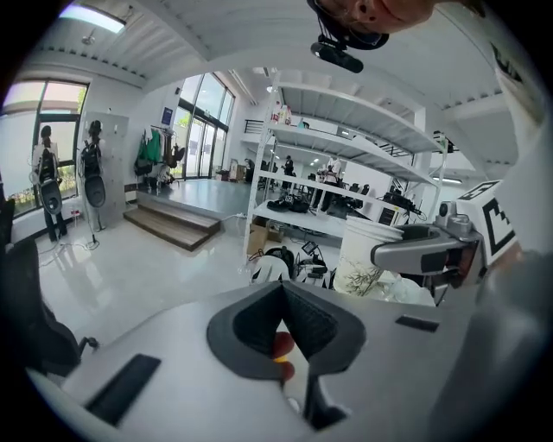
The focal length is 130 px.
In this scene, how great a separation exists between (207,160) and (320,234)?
18.349ft

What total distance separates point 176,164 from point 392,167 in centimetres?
461.5

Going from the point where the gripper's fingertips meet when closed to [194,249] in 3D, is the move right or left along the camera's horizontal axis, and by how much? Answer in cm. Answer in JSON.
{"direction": "left", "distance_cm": 103.7}

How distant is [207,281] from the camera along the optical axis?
3.453 ft

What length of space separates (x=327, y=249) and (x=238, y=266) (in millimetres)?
1216

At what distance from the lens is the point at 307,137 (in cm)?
112.4

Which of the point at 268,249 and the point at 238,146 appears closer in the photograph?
the point at 268,249

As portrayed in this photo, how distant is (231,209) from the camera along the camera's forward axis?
7.157 feet

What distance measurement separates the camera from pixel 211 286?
102.1cm

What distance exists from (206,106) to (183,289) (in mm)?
5965

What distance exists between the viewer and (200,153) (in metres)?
4.47

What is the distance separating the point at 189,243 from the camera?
1343mm

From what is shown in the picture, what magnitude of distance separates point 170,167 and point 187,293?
3.51 meters

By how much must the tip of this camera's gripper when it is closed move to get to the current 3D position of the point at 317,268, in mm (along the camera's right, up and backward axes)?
(300, -349, -878)

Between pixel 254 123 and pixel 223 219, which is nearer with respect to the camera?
pixel 223 219

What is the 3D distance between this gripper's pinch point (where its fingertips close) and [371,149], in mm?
1297

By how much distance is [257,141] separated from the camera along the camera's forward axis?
667.8 centimetres

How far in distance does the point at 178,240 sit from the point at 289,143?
1823mm

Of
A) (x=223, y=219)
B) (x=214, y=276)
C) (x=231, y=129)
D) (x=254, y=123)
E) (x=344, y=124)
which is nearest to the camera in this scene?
(x=214, y=276)

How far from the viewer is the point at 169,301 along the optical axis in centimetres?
73.9

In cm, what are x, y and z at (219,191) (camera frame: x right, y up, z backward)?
(-164.7, 73.9, -334.9)

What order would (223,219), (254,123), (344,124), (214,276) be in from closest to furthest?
1. (214,276)
2. (344,124)
3. (223,219)
4. (254,123)

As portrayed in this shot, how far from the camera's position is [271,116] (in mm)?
963

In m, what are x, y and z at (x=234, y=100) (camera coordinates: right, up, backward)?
(-2.269, 5.999, -5.103)

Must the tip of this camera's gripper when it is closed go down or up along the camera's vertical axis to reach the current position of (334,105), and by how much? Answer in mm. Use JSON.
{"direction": "up", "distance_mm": 1188}

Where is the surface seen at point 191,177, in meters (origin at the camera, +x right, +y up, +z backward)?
(-3.404, 1.584, -4.386)

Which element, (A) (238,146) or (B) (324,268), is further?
(A) (238,146)
